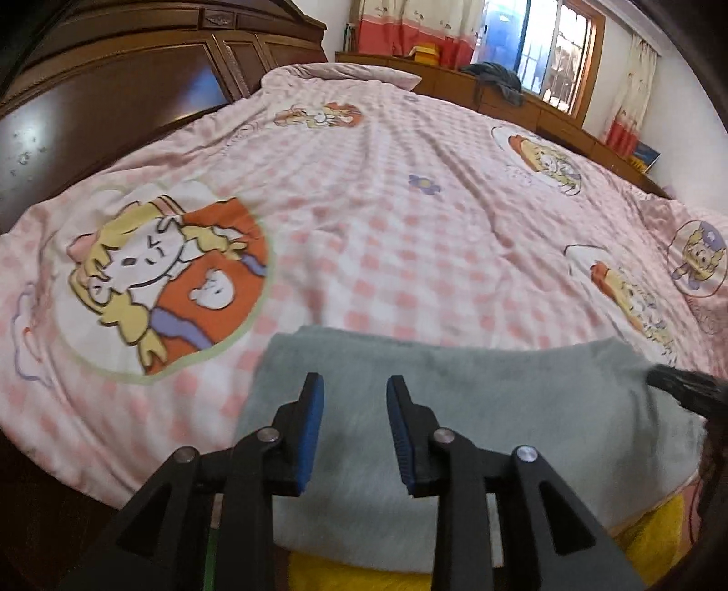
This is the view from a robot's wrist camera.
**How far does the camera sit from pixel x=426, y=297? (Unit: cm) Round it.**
roughly 24 cm

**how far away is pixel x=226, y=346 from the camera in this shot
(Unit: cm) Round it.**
roughly 19 cm

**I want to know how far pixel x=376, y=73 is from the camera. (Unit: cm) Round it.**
roughly 76 cm

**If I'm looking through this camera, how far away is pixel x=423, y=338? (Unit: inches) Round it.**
roughly 8 in

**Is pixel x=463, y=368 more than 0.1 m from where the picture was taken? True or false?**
true

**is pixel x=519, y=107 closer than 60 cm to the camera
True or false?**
false

